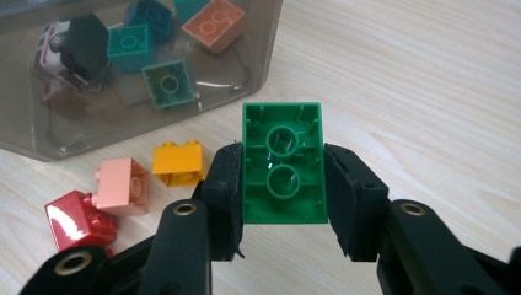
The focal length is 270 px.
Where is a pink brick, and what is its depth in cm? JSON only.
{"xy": [123, 184], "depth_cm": 16.5}
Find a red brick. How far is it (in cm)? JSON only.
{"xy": [79, 220], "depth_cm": 15.6}
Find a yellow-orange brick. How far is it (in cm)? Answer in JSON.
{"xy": [180, 162], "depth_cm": 17.1}
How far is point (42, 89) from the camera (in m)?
0.133
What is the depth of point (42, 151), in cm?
18.1
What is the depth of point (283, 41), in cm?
25.7
